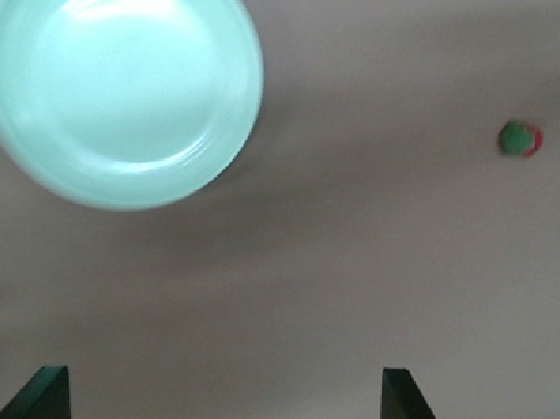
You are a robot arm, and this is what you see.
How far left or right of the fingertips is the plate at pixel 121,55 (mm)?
left by 94

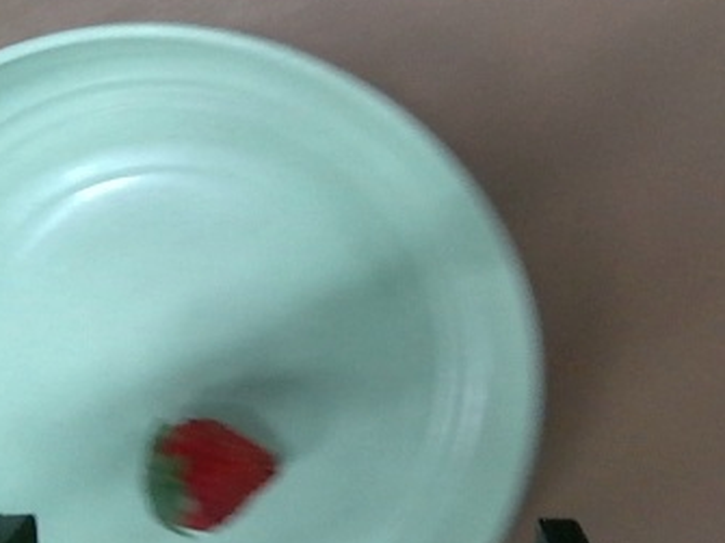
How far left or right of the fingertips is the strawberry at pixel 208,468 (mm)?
left by 26

